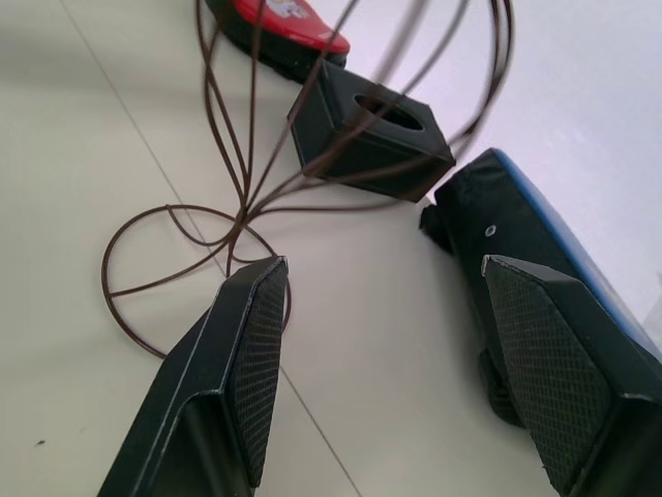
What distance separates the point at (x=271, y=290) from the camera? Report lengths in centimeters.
Approximately 8.5 cm.
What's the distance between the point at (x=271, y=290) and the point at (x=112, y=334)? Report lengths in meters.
Just about 0.243 m.
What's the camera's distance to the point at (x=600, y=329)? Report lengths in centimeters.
Somewhere near 6.4 cm.
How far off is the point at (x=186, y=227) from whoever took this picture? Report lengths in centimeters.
I'd estimate 36.0 cm.
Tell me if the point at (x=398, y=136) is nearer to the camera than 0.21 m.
no
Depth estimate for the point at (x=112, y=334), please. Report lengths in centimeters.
Depth: 28.0 cm.
